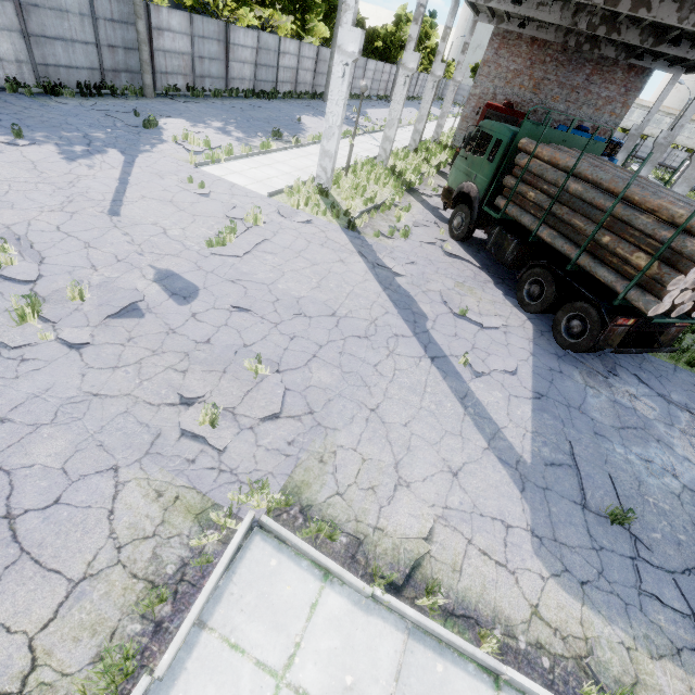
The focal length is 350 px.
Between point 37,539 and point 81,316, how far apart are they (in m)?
3.73

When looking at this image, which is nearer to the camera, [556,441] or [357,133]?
[556,441]

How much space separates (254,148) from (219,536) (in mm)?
16700

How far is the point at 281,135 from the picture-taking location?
18.2m

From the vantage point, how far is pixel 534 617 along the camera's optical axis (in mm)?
4098

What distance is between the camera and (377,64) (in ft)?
140

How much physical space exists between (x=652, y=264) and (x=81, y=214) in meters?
12.5

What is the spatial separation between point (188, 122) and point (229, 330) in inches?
610

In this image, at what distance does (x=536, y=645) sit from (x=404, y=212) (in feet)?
40.4

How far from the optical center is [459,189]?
1226 cm

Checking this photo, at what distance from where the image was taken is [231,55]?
22.9 meters

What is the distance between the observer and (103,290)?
6.53m

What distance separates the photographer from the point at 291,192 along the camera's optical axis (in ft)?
40.2

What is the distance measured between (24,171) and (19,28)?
9850 millimetres

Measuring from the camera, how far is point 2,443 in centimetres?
419

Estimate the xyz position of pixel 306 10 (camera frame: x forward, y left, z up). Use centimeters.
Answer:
(3053, 358, 2962)

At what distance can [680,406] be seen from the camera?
803 centimetres

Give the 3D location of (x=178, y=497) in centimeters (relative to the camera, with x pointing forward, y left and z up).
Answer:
(418, 203, -181)

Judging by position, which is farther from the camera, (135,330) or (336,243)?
(336,243)

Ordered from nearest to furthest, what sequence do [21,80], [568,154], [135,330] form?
[135,330] < [568,154] < [21,80]

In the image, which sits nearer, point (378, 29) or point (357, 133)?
point (357, 133)

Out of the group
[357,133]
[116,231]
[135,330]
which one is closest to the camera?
[135,330]

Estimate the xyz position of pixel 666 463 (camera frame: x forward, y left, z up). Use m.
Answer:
(6.57, -6.03, -2.19)
